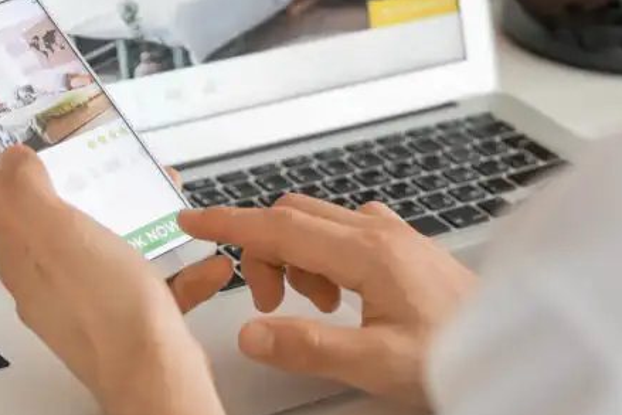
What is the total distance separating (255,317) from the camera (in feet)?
2.74

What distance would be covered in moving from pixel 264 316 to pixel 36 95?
0.66ft

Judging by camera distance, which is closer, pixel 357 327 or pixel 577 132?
pixel 357 327

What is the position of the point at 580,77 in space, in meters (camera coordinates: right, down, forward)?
(0.22, -0.11, 1.23)

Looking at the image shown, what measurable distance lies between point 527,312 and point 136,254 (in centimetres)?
41

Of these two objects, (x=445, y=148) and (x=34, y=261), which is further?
(x=445, y=148)

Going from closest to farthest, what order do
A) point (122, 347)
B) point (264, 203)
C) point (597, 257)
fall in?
point (597, 257)
point (122, 347)
point (264, 203)

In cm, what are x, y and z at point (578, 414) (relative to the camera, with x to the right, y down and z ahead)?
(7, 6, 40)

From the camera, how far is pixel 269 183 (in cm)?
104

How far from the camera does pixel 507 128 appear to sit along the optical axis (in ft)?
3.68

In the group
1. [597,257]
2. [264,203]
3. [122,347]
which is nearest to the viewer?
[597,257]

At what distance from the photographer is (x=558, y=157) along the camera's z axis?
1.07m

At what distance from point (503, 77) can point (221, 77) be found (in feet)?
0.90

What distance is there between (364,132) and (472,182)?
0.12 meters

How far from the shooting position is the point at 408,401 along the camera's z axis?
78 centimetres

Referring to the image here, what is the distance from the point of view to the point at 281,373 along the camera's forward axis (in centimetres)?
81

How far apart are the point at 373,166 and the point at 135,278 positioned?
0.34 meters

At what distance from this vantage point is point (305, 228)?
0.81 m

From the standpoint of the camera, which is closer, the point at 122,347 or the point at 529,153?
the point at 122,347

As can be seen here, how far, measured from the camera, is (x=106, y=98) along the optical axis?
93 centimetres

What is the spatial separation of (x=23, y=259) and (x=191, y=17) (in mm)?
312

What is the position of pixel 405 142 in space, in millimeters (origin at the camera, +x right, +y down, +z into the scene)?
(70, -48, 1098)

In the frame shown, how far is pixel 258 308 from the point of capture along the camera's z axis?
859mm
